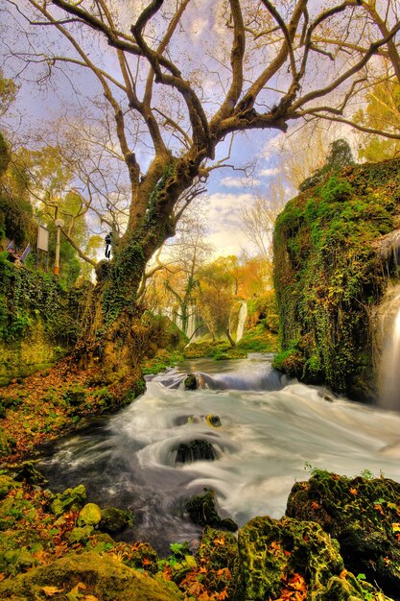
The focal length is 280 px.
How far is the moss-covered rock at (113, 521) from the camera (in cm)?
284.2
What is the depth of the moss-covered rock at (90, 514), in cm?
283.0
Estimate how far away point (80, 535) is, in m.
2.49
